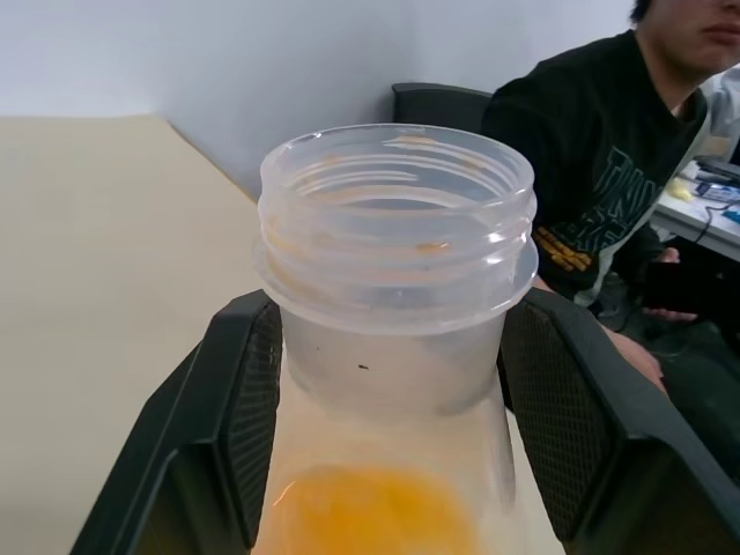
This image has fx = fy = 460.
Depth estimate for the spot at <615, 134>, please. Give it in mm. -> about 756mm
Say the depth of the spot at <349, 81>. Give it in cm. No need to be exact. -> about 77cm
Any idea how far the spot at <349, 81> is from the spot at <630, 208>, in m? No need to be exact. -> about 0.57m
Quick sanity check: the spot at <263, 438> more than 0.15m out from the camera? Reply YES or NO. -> NO
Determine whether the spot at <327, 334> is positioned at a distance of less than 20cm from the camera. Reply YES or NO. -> YES
